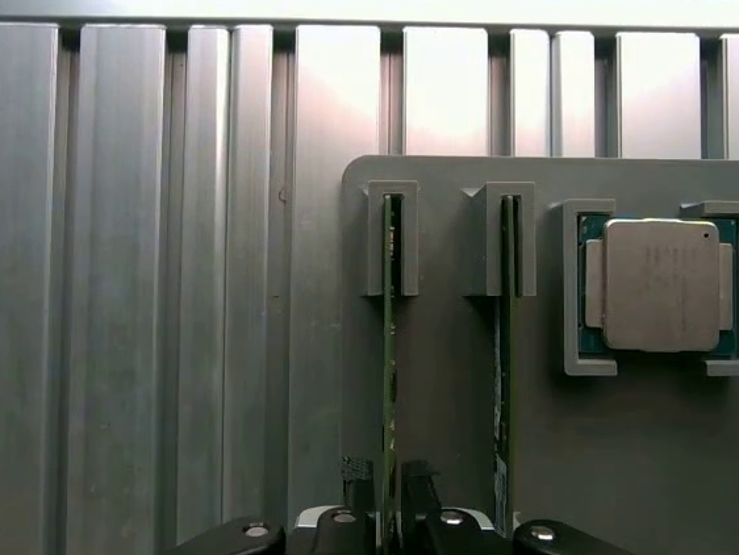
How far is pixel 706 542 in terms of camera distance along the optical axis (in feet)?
0.589

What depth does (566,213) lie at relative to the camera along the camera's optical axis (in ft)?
0.562

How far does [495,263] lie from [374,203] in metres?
0.041

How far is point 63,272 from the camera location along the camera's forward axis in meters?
0.185

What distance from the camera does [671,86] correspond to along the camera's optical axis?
19.3 centimetres

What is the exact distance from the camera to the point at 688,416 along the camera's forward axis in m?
0.180

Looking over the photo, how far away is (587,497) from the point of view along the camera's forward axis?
0.585ft

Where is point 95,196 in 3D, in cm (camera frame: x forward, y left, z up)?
(18.6, 10.0, 2.9)

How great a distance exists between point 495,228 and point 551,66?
79mm

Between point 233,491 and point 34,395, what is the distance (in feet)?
0.260

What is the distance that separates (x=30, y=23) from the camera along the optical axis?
189 mm

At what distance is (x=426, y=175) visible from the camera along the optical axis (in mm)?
183

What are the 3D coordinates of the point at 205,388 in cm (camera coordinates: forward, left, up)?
(18.4, 5.9, -4.0)

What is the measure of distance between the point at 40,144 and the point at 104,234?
4.1 centimetres
